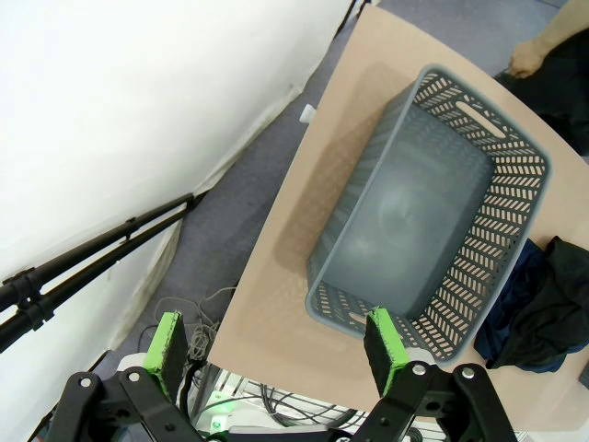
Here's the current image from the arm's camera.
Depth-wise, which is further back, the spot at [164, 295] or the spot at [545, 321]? For the spot at [164, 295] versus the spot at [545, 321], the deeper object is the spot at [164, 295].
